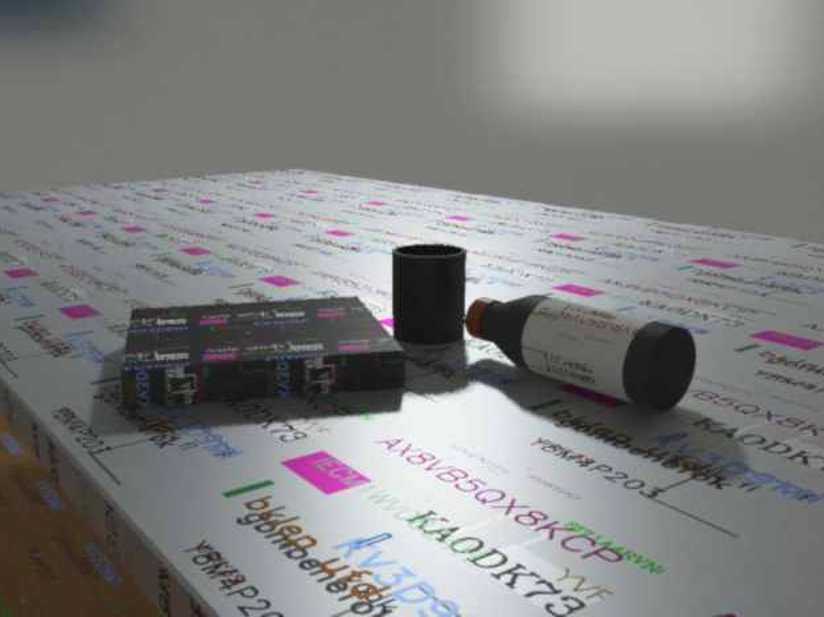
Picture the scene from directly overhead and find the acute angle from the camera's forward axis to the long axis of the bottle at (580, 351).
42°
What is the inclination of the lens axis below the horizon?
14°
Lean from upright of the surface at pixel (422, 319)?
1°
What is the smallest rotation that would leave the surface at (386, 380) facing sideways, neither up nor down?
0°
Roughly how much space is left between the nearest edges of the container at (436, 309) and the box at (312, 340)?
0.8in
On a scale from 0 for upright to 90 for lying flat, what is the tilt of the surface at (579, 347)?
17°
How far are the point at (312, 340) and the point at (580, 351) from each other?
6.7in
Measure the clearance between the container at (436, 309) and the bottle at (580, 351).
1.1in
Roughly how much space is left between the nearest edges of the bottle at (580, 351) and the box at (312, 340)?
2.3in
